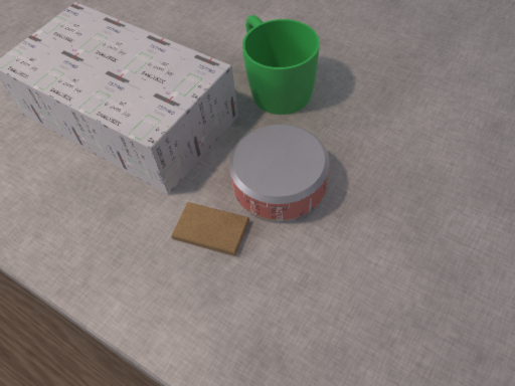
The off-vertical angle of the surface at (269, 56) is 6 deg.
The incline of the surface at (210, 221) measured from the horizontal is 0 deg.
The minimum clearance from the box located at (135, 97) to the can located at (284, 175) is 3.6cm.
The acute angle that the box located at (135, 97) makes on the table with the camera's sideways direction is 33 deg.
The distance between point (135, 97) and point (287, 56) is 16.9cm.
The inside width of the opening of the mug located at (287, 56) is 6.7cm.
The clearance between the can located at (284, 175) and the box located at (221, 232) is 0.5cm.
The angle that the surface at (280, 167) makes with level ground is 0 deg.
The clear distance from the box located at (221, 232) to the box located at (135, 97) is 2.3cm.
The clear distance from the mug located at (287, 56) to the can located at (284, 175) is 3.7cm.
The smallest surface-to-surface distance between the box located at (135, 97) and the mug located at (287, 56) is 1.8cm.
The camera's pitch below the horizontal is 55 deg.
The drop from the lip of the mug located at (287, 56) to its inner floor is 6.0cm.
